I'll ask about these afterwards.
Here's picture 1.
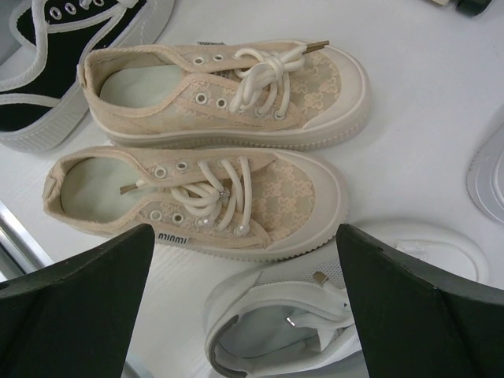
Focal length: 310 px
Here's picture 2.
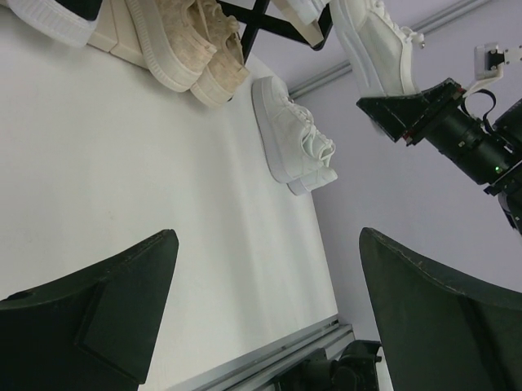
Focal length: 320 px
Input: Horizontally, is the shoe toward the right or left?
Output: left
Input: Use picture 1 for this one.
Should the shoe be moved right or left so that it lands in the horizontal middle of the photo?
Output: right
